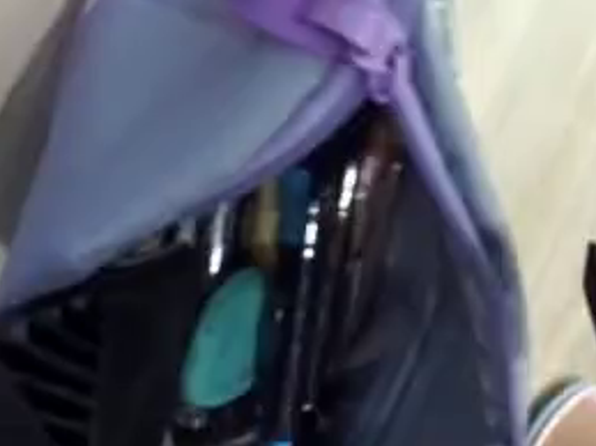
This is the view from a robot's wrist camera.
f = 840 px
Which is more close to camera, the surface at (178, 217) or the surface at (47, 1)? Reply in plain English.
The surface at (178, 217) is closer.
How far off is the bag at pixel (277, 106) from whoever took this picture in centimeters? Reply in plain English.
It's about 17.2 centimetres away.
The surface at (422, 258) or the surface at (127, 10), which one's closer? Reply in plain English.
The surface at (127, 10) is nearer the lens.
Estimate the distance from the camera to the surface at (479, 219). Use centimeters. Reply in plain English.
Around 18.3 centimetres.
